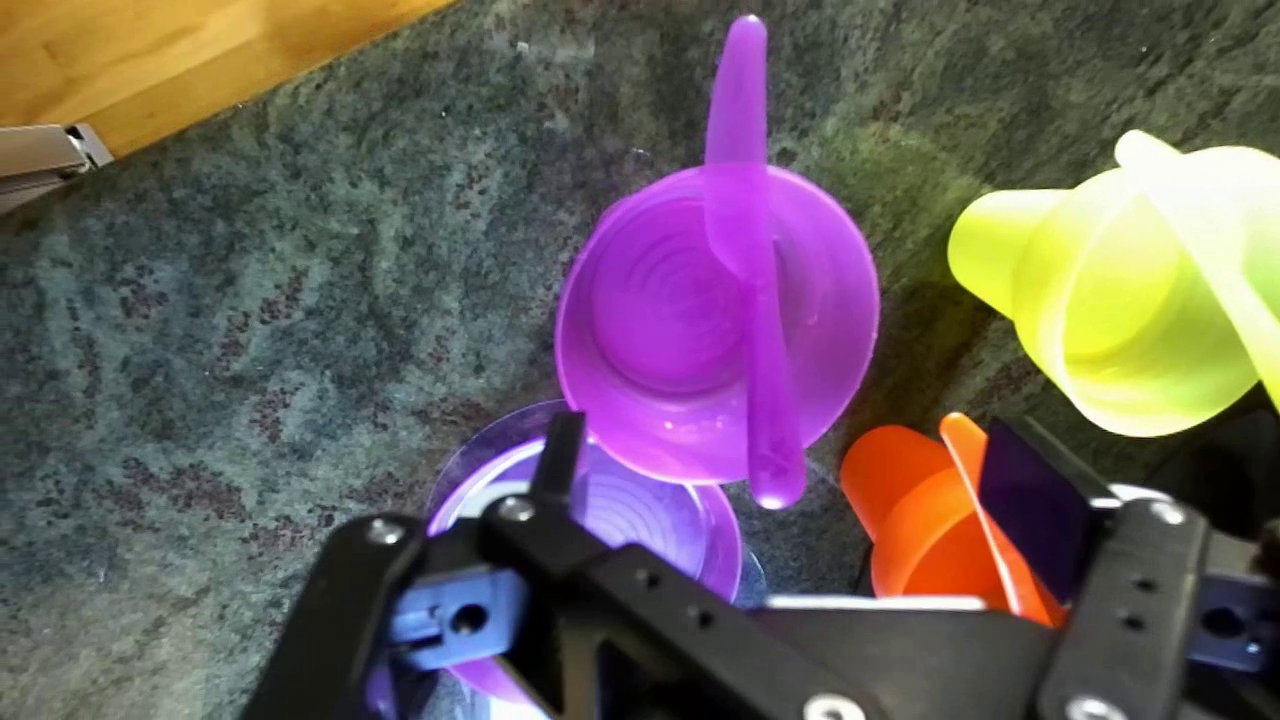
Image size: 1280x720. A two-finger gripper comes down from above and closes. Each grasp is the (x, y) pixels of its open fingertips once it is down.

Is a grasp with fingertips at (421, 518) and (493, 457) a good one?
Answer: No

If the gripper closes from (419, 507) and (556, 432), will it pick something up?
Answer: Yes

